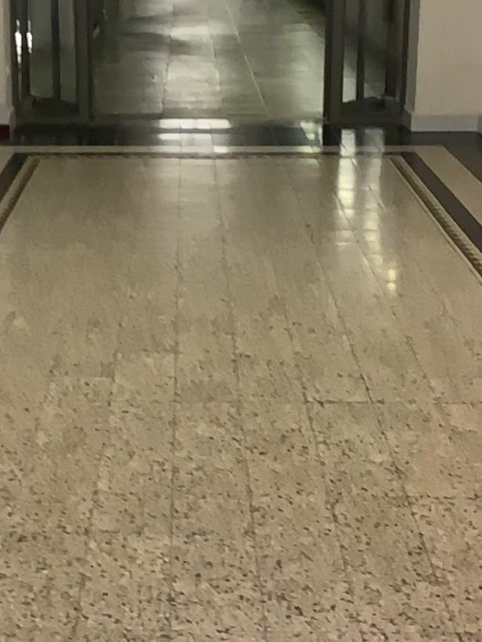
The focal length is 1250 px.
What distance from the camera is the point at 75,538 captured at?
3056 millimetres

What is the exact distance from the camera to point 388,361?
13.7ft

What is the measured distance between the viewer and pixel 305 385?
397 cm

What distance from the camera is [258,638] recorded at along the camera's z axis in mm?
2690

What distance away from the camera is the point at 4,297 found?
15.4 feet

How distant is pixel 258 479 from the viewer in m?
3.38
